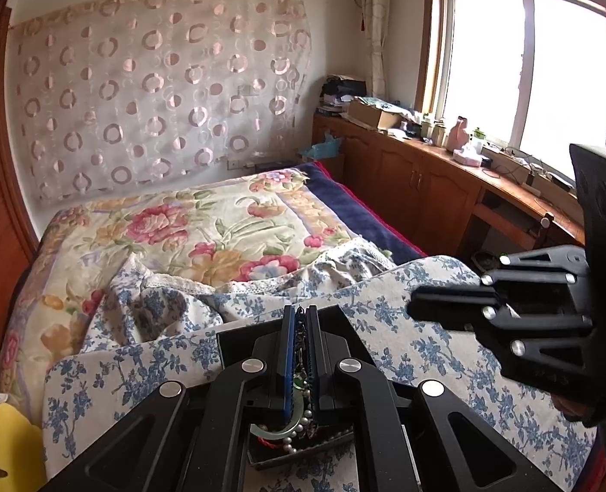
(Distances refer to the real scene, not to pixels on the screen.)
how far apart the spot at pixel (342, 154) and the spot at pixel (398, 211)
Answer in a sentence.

The spot at pixel (398, 211) lies at a distance from the spot at pixel (342, 154) of about 0.62 m.

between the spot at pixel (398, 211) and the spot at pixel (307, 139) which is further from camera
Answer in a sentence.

From the camera's viewpoint, the farther of the spot at pixel (398, 211) and the spot at pixel (307, 139) is the spot at pixel (307, 139).

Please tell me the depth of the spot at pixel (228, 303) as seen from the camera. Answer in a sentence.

In camera coordinates, the spot at pixel (228, 303) has a depth of 0.58 m.

